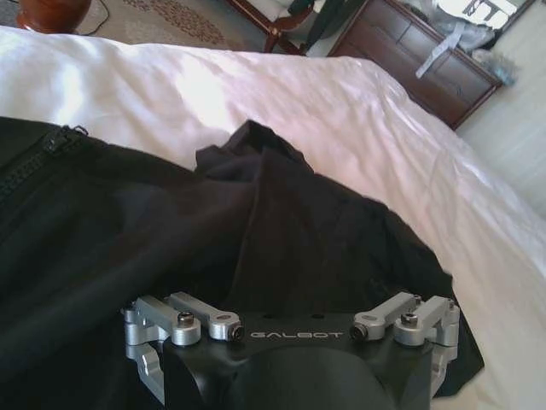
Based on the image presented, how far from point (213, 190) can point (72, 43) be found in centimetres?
25.6

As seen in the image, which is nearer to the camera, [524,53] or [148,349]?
[148,349]

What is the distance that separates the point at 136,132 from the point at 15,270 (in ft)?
0.594

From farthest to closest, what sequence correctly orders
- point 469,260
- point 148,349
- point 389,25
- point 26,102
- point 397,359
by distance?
1. point 389,25
2. point 469,260
3. point 26,102
4. point 148,349
5. point 397,359

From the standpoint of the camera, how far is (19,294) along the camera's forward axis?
0.428ft

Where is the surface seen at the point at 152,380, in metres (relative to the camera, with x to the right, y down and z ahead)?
(-0.046, 0.069, 0.132)

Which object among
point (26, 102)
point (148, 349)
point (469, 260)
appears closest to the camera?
point (148, 349)

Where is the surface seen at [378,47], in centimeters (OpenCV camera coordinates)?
(83.7, -121.9, 252.9)

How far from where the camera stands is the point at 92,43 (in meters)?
0.355

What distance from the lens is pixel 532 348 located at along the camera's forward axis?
0.414m

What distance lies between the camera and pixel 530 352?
0.404 meters

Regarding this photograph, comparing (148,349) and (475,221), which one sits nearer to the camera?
(148,349)

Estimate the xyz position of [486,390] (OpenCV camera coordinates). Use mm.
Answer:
(212, 178, 321)

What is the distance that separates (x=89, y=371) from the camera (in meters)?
0.146

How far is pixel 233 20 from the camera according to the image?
302.7 centimetres

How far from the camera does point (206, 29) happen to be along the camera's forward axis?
2.501 m

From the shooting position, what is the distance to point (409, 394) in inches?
3.81

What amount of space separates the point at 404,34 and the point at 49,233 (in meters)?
2.825

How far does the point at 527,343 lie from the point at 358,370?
0.455m

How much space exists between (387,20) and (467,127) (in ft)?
3.736

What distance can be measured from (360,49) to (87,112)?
2.738m

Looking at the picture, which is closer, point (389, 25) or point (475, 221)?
point (475, 221)

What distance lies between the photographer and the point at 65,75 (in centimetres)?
28.2
